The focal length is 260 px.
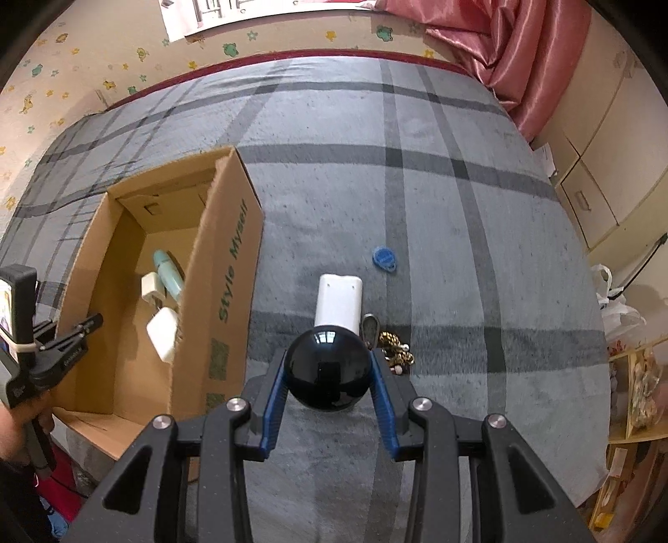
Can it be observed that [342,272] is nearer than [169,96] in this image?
Yes

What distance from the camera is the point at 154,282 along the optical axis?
263mm

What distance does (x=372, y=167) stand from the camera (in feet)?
1.170

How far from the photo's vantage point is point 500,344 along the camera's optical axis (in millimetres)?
240

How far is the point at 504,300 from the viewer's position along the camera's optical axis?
26.1 centimetres

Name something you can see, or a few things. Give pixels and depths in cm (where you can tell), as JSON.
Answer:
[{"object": "blue tag", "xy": [384, 256], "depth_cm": 29.0}, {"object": "plaid bed", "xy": [439, 209], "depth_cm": 32.1}, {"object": "glossy black ball", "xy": [330, 368], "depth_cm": 9.4}, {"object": "box", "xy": [217, 259], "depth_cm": 19.5}, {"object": "white case", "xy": [338, 301], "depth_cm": 26.2}, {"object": "keyring", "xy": [393, 351]}]

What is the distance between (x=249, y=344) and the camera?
256 millimetres

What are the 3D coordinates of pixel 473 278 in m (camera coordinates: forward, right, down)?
(0.275, 0.172, -0.014)

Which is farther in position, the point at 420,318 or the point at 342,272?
the point at 342,272

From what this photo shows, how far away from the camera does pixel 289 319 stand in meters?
0.267

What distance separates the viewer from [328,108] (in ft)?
1.436

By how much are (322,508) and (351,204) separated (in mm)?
356

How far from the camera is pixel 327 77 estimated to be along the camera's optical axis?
1.636 feet

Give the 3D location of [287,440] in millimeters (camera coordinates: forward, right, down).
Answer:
(215, -41, 144)

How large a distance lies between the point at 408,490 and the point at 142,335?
358 millimetres

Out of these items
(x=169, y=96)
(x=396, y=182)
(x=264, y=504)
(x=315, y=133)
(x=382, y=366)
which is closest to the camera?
(x=382, y=366)

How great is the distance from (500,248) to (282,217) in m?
0.298

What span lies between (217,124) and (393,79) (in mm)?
456
